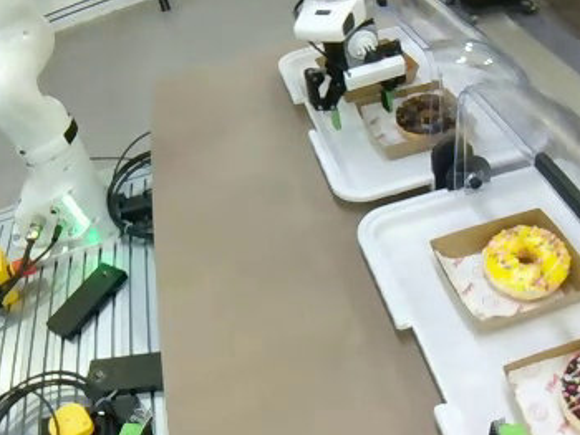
- foreground pick, point (377, 47) vs point (207, 2): Point (377, 47)
- measured distance point (111, 364) to point (377, 47): 573 millimeters
- farther from camera (point (62, 280) vs point (360, 339)): Point (62, 280)
- point (269, 341) distance from viewpoint: 643 millimeters
